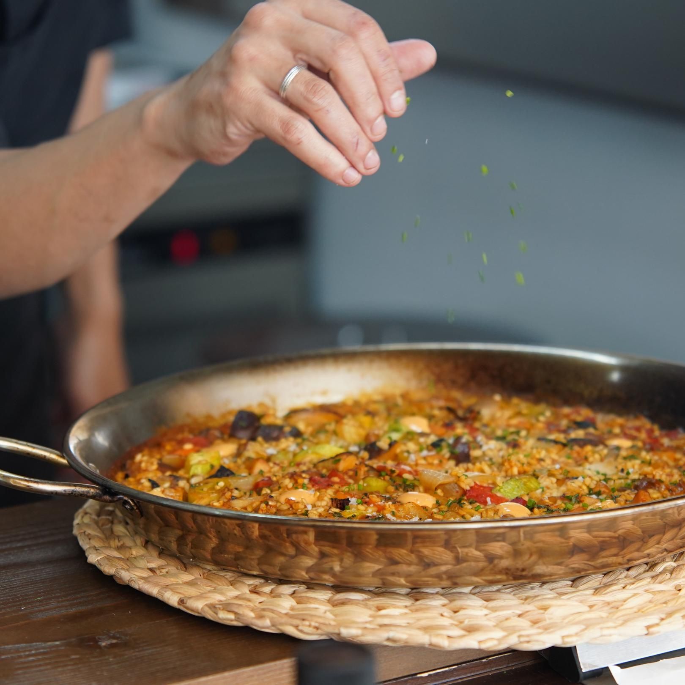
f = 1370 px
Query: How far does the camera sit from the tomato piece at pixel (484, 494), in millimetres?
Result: 826
